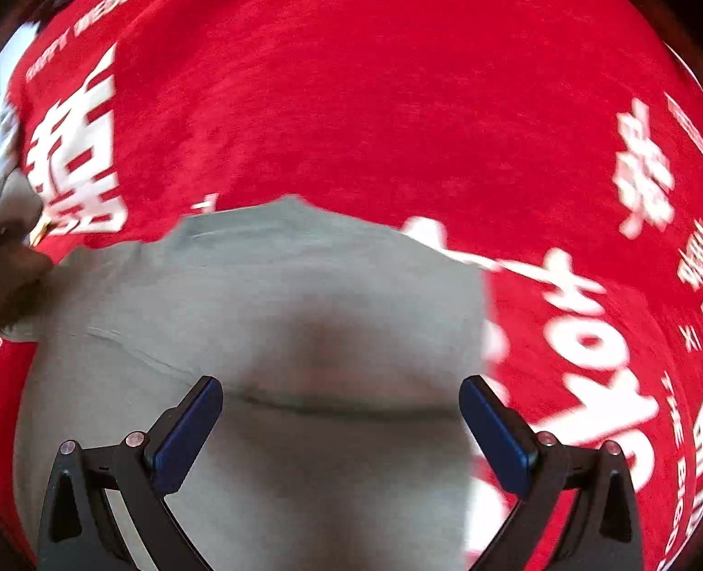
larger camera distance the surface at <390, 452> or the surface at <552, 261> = the surface at <552, 261>
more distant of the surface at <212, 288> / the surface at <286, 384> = the surface at <212, 288>
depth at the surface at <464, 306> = 8.6 inches
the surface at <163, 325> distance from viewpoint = 7.6 inches
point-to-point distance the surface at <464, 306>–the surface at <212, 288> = 8.5 inches
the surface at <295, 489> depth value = 4.8 inches
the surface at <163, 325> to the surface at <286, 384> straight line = 4.8 inches
